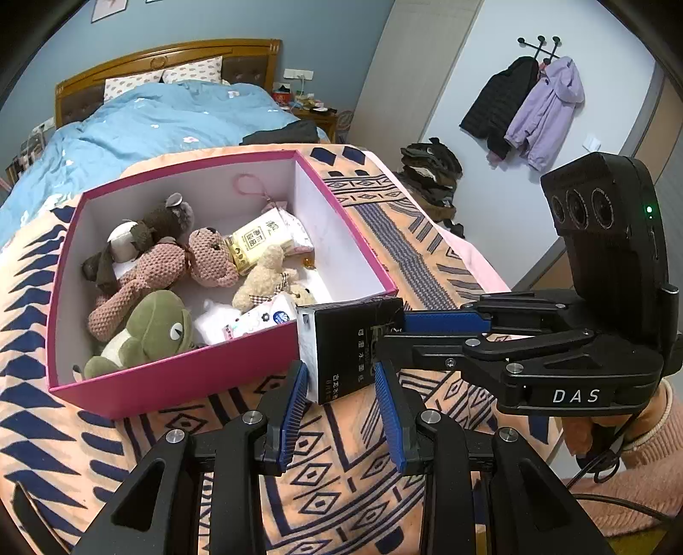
**Question:** What's the as-the-crow-flies distance from the point at (178, 153) to the pink box at (184, 376)? Roughly is fine. Not visible? Then just say 'can't see it'.
**Answer:** 48 cm

**Question:** Is a blue duvet in the frame? Return a boolean.
**Answer:** true

**Question:** How far off is the green frog from whoever took this picture? Roughly is fine. Not visible? Then just say 'can't see it'.
**Answer:** 18 cm

